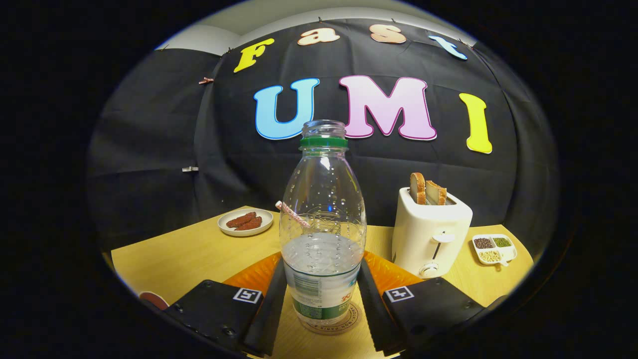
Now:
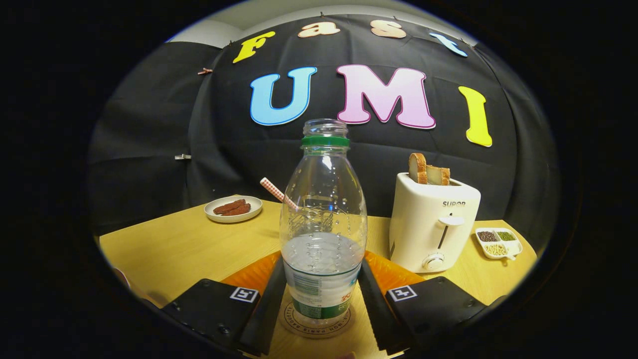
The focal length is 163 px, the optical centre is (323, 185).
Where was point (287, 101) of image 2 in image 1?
[291, 115]
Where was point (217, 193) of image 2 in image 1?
[226, 205]
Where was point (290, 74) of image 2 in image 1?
[293, 85]
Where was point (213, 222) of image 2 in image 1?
[227, 235]
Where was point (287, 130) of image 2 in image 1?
[294, 144]
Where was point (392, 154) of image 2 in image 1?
[395, 166]
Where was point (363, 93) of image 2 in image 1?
[365, 106]
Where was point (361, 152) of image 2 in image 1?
[364, 167]
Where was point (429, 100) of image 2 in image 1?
[431, 110]
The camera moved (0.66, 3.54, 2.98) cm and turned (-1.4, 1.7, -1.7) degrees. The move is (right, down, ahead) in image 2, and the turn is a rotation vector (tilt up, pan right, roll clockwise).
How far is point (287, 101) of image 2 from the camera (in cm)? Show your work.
Match in image 1: (291, 115)
Lens distortion: too large to triangulate
Estimated depth ≈ 55.4 cm
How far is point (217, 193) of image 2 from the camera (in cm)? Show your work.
Match in image 1: (226, 205)
Lens distortion: too large to triangulate
Estimated depth ≈ 83.4 cm
